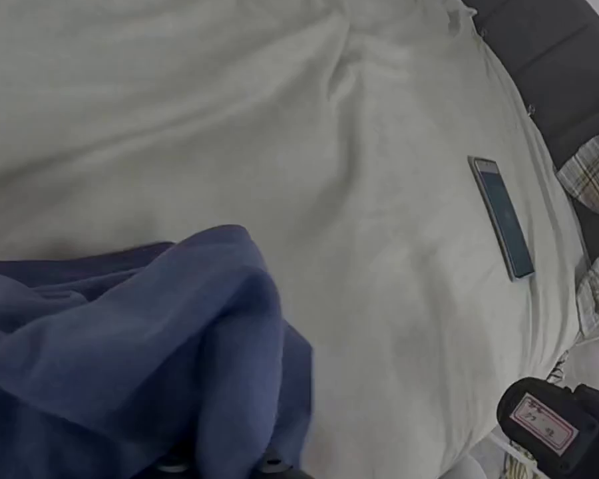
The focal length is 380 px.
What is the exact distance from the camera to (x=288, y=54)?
1.012ft

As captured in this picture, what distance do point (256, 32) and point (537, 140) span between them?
0.608 m

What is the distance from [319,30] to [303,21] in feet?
0.059

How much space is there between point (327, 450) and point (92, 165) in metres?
0.214

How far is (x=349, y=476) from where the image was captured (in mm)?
213

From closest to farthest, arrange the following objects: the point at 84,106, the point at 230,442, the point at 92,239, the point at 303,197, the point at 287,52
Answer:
the point at 230,442 < the point at 92,239 < the point at 84,106 < the point at 303,197 < the point at 287,52

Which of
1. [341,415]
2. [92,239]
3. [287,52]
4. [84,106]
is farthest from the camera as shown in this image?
[287,52]

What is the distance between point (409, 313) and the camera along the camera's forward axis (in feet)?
0.939

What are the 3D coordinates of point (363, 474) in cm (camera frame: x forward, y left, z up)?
(22.0, -4.9, -15.4)

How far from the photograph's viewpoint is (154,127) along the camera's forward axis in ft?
0.686

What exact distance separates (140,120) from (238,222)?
0.085 m

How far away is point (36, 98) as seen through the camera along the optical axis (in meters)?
0.168

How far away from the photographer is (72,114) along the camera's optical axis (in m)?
0.179

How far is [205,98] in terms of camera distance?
240mm

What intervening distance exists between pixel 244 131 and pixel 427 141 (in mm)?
240

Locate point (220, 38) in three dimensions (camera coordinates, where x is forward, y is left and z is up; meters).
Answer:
(0.271, 0.055, 0.160)

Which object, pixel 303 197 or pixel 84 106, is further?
pixel 303 197

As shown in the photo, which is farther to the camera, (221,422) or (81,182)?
(81,182)

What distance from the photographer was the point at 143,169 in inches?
7.71

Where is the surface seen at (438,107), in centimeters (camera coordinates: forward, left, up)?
(45.9, -18.3, 16.9)

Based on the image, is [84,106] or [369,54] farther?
[369,54]

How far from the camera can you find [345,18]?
39.6cm

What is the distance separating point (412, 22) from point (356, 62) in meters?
0.275
